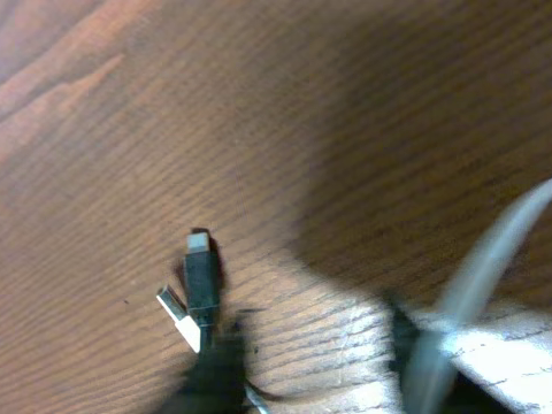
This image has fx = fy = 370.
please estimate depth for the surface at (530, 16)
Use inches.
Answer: 3.6 inches
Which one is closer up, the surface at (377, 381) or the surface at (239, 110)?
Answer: the surface at (377, 381)
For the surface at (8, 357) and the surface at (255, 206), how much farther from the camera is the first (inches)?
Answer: 2.9 inches
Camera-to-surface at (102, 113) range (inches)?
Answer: 6.2 inches
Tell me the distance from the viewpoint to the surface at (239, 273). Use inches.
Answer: 5.5 inches
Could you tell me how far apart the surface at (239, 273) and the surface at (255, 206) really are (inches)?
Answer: 1.0 inches
